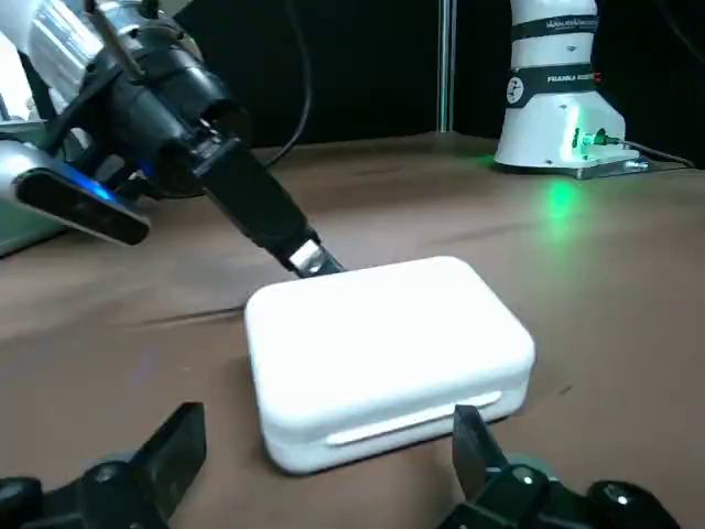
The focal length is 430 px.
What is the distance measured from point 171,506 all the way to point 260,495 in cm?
3.9

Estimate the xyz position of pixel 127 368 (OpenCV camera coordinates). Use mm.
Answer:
(-120, 52, 225)

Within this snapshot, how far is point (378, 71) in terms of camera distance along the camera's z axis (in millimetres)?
1206

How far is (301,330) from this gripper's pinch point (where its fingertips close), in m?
0.033

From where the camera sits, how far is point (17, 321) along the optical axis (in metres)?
0.282

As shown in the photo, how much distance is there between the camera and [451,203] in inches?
20.14

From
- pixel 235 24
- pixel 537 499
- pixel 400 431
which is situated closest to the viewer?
pixel 537 499

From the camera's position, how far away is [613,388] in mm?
190

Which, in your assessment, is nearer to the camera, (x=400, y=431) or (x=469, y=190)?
(x=400, y=431)

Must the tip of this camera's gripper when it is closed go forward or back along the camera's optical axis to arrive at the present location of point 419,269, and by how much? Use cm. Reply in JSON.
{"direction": "forward", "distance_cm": 4.6}

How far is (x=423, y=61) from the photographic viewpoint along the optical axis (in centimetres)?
123.0

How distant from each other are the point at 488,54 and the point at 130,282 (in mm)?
1074

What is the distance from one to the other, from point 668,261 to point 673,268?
0.013 meters

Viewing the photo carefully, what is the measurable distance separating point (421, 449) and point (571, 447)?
0.056m

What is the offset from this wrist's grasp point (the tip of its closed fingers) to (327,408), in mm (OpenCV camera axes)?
(-1, -4, -12)

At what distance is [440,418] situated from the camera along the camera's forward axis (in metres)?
0.160

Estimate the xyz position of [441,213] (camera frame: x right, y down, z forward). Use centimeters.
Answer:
(9.6, -6.3, 47.2)

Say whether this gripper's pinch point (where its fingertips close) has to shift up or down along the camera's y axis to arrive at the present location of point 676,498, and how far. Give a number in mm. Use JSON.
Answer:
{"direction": "down", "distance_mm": 24}

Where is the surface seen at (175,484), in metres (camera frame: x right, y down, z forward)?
(-0.050, 0.060, 0.118)

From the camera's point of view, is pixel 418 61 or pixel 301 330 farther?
pixel 418 61

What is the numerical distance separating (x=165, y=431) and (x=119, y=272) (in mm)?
282

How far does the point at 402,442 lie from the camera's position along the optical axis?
0.159 meters

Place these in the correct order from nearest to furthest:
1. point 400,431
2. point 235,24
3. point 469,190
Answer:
point 400,431
point 469,190
point 235,24

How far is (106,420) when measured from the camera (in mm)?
188

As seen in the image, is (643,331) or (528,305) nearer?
(643,331)

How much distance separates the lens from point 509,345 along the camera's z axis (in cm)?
16.4

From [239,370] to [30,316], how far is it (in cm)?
17.7
